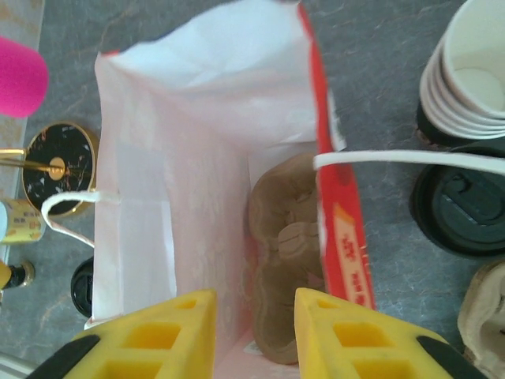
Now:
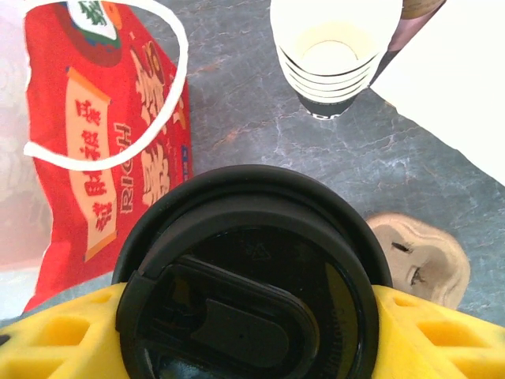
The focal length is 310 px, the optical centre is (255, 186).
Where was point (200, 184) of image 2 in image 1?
moved
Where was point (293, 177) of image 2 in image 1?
moved
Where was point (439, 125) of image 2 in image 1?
out of view
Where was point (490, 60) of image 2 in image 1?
out of view
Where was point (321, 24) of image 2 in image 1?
[471, 52]
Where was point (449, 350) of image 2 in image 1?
on the gripper
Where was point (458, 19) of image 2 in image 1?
out of view
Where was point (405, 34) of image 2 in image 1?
out of view
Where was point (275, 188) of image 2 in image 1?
moved
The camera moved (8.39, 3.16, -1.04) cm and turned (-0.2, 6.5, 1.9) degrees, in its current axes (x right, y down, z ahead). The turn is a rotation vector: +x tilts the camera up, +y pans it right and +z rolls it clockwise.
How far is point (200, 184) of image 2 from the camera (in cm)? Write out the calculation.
Match in image 1: it moved, so can't triangulate
Depth by eye ≈ 8.9 cm
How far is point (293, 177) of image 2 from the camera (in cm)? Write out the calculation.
Match in image 1: it moved, so can't triangulate
Depth by eye ≈ 9.0 cm
